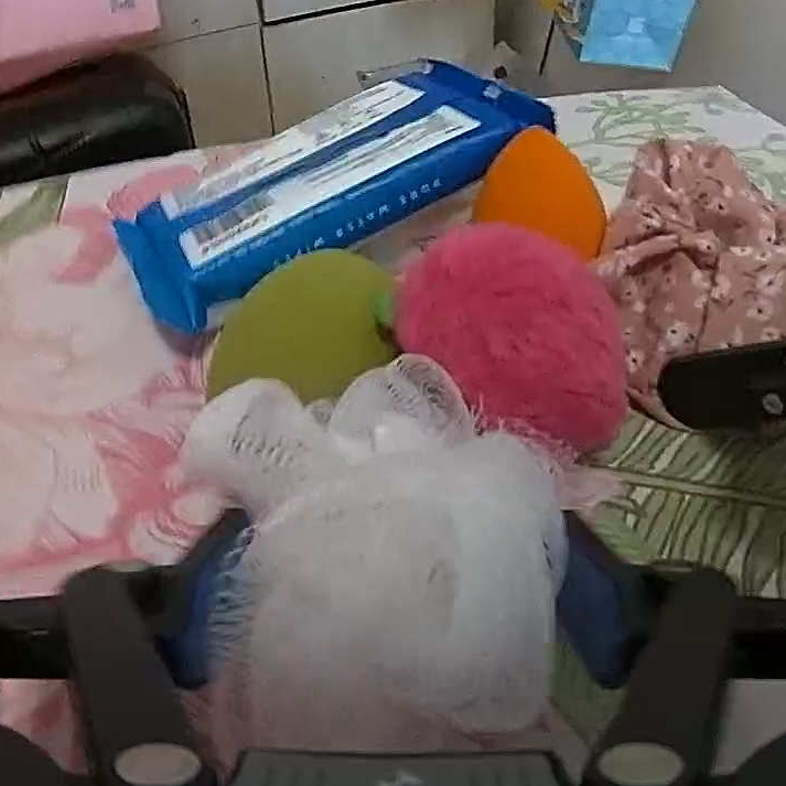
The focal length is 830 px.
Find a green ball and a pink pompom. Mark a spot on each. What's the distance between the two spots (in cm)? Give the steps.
Green ball: at (307, 329), depth ≈ 18.4 cm
Pink pompom: at (521, 324), depth ≈ 17.4 cm
Gap in the image plane ≈ 4.7 cm
Depth gap = 18.4 - 17.4 = 1.0 cm
Straight-line distance = √(gap in the image plane² + depth gap²) = √(4.7² + 1.0²) = 4.8 cm
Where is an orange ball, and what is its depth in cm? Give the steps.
Position in the image: (539, 190)
Edges: (490, 168), (604, 208)
Size in the image = √((604 - 490)² + (208 - 168)²) = 121 px
Real size ≈ 3.3 cm
Distance = focal length · real size / size in the image = 830 · 3.3 / 121 = 22.6 cm
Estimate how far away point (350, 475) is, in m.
0.121
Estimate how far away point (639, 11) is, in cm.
70.0
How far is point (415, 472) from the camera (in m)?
0.118
